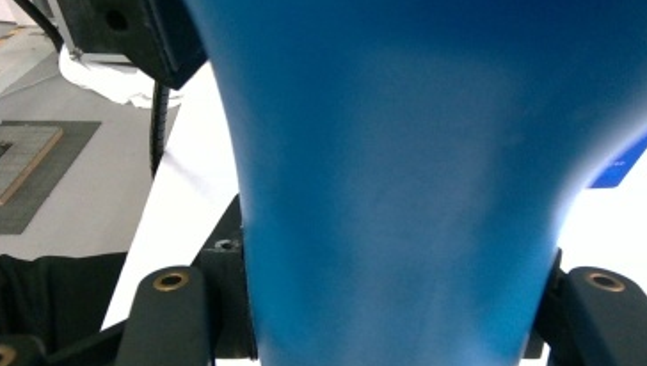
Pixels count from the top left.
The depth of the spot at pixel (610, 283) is 70mm.
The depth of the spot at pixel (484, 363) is 71mm.
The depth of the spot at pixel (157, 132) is 340mm.
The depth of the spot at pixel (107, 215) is 1240mm.
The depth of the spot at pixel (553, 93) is 40mm.
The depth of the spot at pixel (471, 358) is 69mm.
